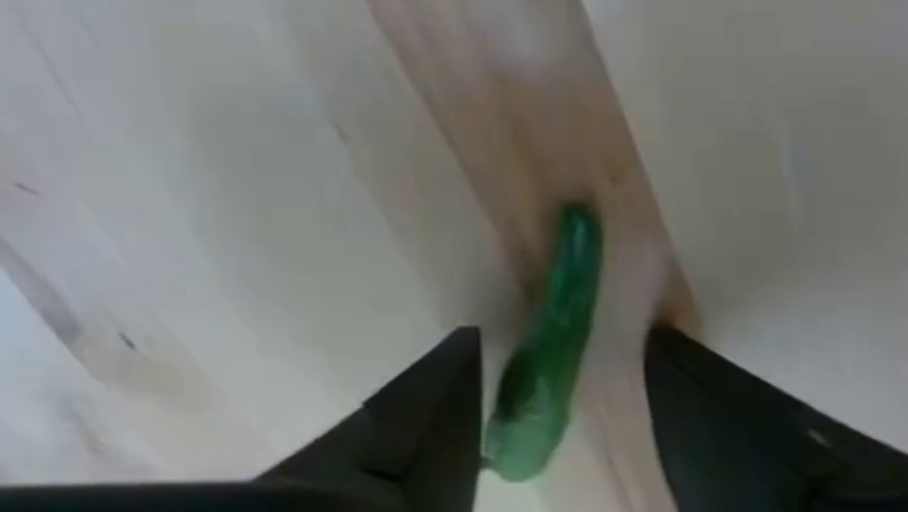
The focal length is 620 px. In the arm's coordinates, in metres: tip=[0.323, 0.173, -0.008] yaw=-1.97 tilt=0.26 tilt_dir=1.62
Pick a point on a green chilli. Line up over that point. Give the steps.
Green chilli: at (546, 361)
Going straight down, the gripper lands at: (565, 360)
Error right in the image ~ -0.001 m
Error up in the image ~ 0.009 m
Image right, in the arm's axes = (cos(yaw), sin(yaw)) = (cos(-1.97), sin(-1.97)) = (-0.389, -0.921)
Image up, in the arm's axes = (-sin(yaw), cos(yaw)) = (0.921, -0.389)
Move = error right * image right + error up * image up = -0.001 * (-0.389, -0.921) + 0.009 * (0.921, -0.389) = (0.009, -0.003) m
Goal = tip + move = (0.323, 0.173) + (0.009, -0.003) = (0.332, 0.170) m
Length of the move = sqrt(0.009**2 + (-0.003)**2) = 0.009 m
Lined up to begin with (within 0.02 m)? 0.009 < 0.02, so yes
